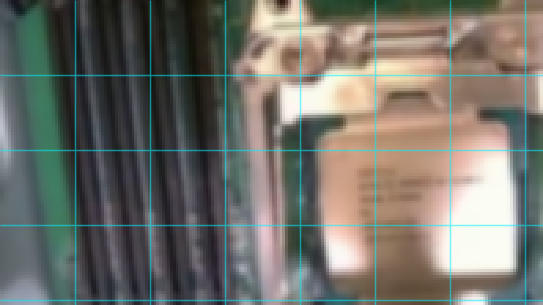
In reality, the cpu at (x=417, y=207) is 0.043 m wide.
